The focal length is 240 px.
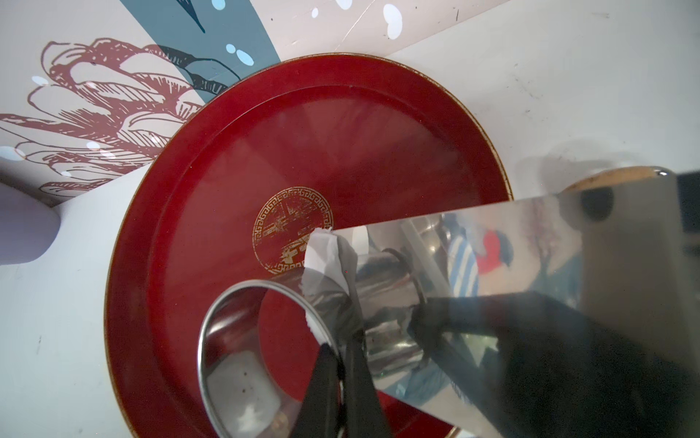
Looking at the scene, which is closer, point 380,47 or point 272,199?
point 272,199

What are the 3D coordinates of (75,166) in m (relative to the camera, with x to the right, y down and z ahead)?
(-0.293, -0.048, 0.266)

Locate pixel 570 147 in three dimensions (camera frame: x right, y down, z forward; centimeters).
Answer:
(15.8, -4.4, 17.2)

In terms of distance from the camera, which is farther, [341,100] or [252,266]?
[341,100]

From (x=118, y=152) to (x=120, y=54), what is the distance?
104 millimetres

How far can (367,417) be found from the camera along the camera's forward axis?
6.2 cm

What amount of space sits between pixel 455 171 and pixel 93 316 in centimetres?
33.3

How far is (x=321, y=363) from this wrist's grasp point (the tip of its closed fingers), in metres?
0.019

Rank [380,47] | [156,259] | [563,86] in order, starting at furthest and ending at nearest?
[380,47] > [156,259] > [563,86]

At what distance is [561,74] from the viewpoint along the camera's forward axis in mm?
193

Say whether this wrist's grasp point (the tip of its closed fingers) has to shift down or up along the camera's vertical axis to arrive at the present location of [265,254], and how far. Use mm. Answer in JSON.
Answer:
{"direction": "up", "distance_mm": 20}

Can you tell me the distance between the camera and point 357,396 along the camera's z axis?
6.7 cm

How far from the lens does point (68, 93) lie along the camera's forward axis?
0.214 metres

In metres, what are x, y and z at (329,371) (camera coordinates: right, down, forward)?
(-0.005, 0.045, 0.076)

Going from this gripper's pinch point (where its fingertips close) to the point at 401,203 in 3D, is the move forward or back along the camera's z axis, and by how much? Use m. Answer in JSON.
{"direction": "forward", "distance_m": 0.090}

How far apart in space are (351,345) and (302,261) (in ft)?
0.341

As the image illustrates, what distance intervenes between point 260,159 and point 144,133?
0.136m

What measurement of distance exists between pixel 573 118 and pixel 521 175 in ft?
0.189

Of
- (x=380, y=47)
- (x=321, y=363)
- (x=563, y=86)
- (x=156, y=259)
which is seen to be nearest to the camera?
(x=321, y=363)

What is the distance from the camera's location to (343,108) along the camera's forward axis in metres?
0.230

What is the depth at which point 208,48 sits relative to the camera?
0.217 m

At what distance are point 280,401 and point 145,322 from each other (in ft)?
0.498

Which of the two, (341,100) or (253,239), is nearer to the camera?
(253,239)

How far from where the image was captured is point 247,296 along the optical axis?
118 millimetres

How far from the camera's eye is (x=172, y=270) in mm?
216

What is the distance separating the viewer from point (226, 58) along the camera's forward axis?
227 mm

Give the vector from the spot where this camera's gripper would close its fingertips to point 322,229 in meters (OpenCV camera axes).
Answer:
(-0.018, -0.039, 0.096)
